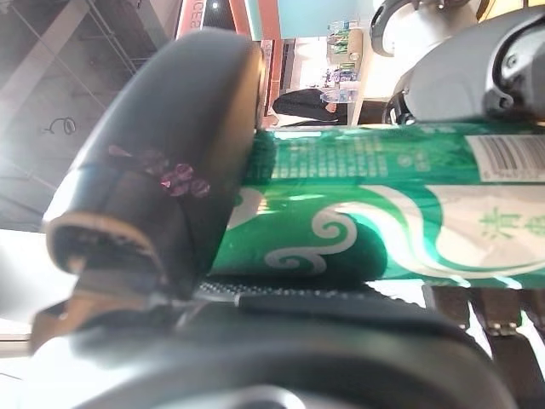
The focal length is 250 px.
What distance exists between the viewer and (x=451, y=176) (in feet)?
0.248

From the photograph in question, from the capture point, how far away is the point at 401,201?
75 millimetres

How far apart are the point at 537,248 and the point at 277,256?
0.247 feet

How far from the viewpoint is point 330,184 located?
0.256ft

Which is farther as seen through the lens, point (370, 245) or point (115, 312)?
point (370, 245)

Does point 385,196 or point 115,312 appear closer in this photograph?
point 115,312

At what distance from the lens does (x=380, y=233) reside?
77 millimetres

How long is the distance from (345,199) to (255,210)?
27 mm

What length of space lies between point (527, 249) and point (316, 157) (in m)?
0.066

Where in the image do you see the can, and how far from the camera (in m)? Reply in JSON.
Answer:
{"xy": [408, 212], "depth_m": 0.076}

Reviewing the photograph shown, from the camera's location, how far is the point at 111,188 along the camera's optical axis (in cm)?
4.9

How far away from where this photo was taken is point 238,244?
7.9cm

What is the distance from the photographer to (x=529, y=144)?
7.7 centimetres

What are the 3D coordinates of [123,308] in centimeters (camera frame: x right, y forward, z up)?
(-2.5, 5.0, -2.0)

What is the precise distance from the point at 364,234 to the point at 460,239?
28mm

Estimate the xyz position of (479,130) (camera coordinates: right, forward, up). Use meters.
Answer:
(0.074, 0.083, 0.024)

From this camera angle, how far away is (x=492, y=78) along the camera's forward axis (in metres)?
0.087
